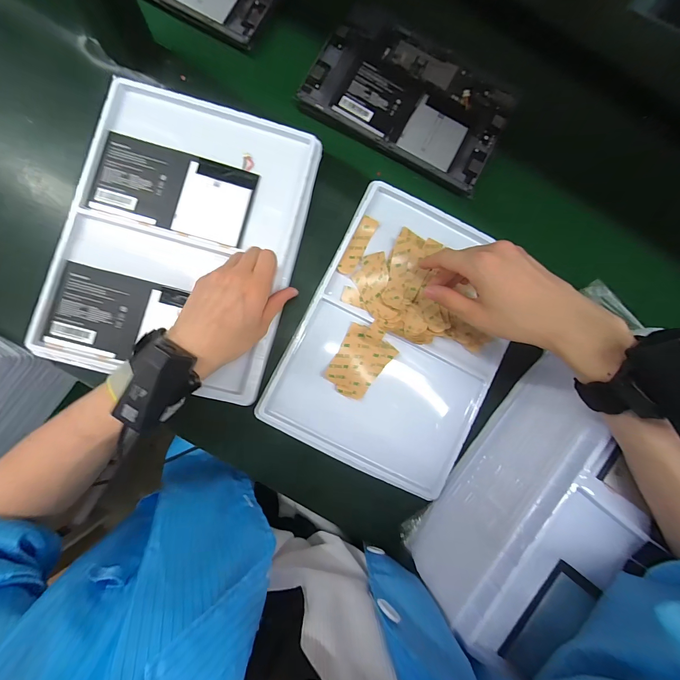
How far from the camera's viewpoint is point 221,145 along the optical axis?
1.259 ft

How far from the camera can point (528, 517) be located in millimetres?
277

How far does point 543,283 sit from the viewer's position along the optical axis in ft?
0.894

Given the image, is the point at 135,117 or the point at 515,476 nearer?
the point at 515,476

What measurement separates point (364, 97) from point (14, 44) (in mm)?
432

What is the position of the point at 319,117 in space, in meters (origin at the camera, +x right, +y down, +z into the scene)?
(-0.027, -0.292, 0.428)

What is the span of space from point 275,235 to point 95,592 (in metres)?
0.348

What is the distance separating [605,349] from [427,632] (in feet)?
0.834

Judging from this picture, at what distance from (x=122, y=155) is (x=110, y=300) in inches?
6.53

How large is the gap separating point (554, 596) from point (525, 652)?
0.163 feet

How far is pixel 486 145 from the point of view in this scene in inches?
17.35

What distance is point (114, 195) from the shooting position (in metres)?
0.366

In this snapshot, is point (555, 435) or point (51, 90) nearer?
point (555, 435)

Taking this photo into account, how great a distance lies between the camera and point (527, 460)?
12.78 inches

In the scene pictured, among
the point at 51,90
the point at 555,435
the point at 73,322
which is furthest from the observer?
the point at 51,90

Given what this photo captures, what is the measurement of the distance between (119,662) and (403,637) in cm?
17.6

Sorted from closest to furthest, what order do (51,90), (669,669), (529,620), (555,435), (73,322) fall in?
1. (669,669)
2. (529,620)
3. (555,435)
4. (73,322)
5. (51,90)

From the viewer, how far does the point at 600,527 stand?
27.0cm

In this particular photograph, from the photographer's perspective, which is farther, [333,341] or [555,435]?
[333,341]

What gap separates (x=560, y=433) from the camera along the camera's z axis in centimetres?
31.0

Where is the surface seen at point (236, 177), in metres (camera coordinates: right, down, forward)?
(-0.122, -0.193, 0.385)

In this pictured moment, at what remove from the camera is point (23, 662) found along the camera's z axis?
17.0cm

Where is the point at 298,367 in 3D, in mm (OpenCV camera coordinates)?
(-50, 33, 394)
